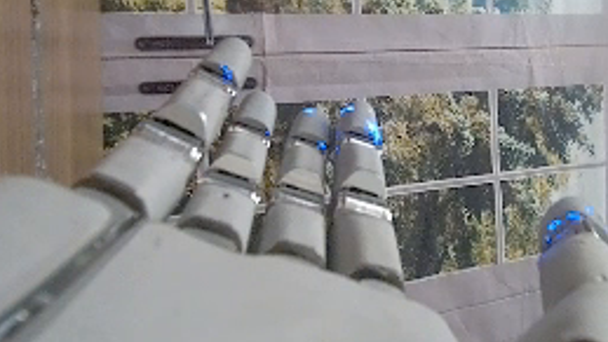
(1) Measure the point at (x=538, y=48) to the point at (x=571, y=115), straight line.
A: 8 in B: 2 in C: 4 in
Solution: C
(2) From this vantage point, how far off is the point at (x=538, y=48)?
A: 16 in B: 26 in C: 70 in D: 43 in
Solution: B
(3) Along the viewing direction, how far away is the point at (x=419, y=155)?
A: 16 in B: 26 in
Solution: B
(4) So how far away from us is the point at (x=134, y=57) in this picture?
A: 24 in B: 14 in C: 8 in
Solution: A
